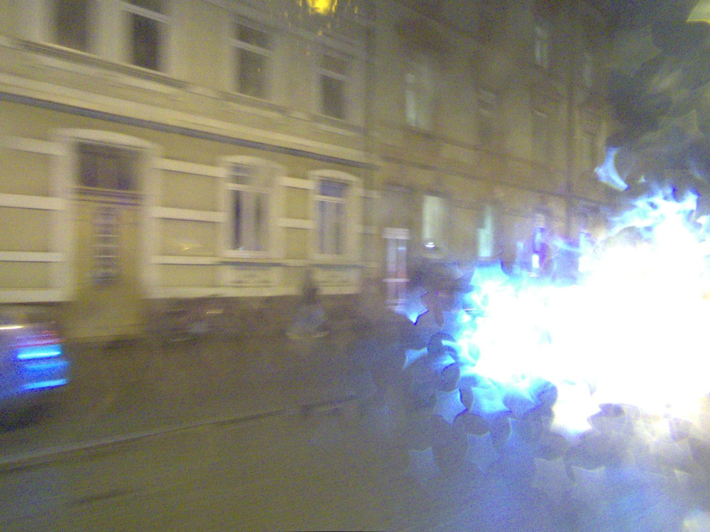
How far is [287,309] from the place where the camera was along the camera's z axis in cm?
1053

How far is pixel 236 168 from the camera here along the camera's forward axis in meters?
10.1

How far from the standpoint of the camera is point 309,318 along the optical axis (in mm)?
9577

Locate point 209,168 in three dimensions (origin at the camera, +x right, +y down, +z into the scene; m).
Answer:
(-3.21, -2.07, 9.51)

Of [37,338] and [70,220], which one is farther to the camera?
[70,220]

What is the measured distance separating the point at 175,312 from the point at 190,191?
2.50 m

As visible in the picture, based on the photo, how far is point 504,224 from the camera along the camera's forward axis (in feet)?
53.0

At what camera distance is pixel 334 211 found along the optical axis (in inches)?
487

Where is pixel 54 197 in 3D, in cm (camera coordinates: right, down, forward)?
(-545, -118, 772)

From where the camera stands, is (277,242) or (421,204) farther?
(421,204)

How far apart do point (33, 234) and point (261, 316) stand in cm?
471

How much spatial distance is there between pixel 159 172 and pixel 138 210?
0.88 meters

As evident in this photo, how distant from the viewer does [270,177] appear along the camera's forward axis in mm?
10500

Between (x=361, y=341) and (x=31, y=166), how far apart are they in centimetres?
687

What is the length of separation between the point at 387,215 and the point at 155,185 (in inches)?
295

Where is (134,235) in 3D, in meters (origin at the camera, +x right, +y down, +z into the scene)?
(-4.54, -0.61, 8.81)

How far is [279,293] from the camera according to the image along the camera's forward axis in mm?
10548

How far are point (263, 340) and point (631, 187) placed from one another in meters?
22.7

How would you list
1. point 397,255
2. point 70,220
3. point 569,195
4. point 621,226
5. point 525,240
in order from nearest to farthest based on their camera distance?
point 70,220 < point 397,255 < point 525,240 < point 569,195 < point 621,226

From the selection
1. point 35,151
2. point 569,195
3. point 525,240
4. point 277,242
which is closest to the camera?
point 35,151

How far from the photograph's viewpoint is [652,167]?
23067mm

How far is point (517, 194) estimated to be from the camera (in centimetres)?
1665

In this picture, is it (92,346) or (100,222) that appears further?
(100,222)
